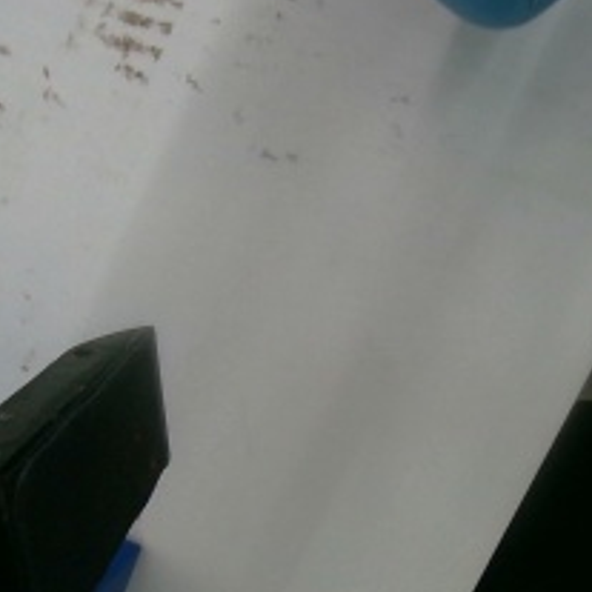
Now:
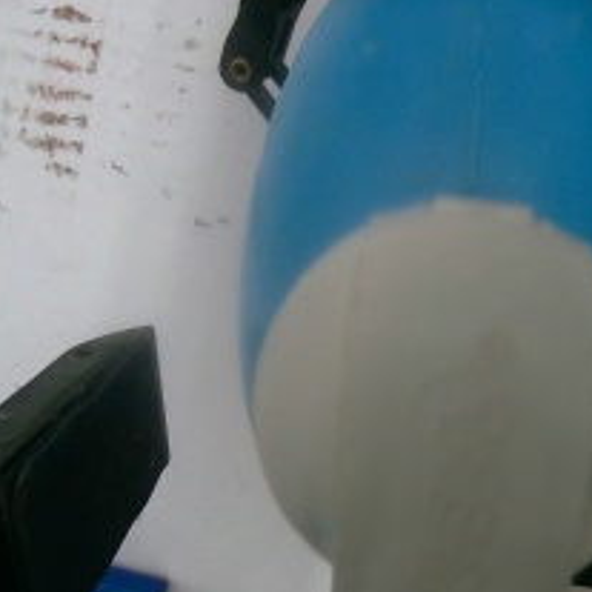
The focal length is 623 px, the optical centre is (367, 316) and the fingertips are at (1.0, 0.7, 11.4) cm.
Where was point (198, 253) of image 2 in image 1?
[259, 186]
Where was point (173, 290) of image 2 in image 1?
[220, 222]
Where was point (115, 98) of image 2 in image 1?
[207, 11]
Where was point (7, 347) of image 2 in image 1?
[25, 251]
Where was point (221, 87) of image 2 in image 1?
[320, 20]
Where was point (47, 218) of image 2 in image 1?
[104, 121]
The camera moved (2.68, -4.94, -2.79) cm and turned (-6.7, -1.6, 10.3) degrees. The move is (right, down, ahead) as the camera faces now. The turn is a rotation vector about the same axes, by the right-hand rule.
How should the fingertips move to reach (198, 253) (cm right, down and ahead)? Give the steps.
Same point in image 1: (259, 186)
Lens distortion: small
Without the rotation = (259, 186) rotated by (6.7, 1.6, -10.3) degrees = (245, 130)
Parallax in y = 130 - 253 = -123 px
Pixels from centre = 130 - 316 = -186 px
Depth = (focal length × move down - pixels from centre × move ahead) / parallax = (623 × (-4.94) - (-186) × (-2.79)) / (-123) = (-3077.62 - 518.94) / (-123) = -3596.56 / (-123) = 29.2 cm
Right of the camera = (x - centre x) × depth / focal length = (198 - 367) × 29.2 / 623 = -7.9 cm
Down from the camera = (y - centre y) × depth / focal length = (253 - 316) × 29.2 / 623 = -3.0 cm
From the fingertips = (right, down, depth) - fingertips = (-7.9, -3.0, 29.2) - (1.0, 0.7, 11.4) = (-8.9, -3.7, 17.8) cm
Between the fingers? no
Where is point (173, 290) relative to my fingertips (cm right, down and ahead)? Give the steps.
Same point in image 1: (220, 222)
Lens distortion: small
Without the rotation = (220, 222) rotated by (6.7, 1.6, -10.3) degrees = (214, 174)
Parallax in y = 174 - 290 = -116 px
Pixels from centre = 174 - 316 = -142 px
Depth = (focal length × move down - pixels from centre × move ahead) / parallax = (623 × (-4.94) - (-142) × (-2.79)) / (-116) = (-3077.62 - 396.18) / (-116) = -3473.8 / (-116) = 29.9 cm
Right of the camera = (x - centre x) × depth / focal length = (173 - 367) × 29.9 / 623 = -9.3 cm
Down from the camera = (y - centre y) × depth / focal length = (290 - 316) × 29.9 / 623 = -1.2 cm
From the fingertips = (right, down, depth) - fingertips = (-9.3, -1.2, 29.9) - (1.0, 0.7, 11.4) = (-10.3, -1.9, 18.5) cm
Between the fingers? no
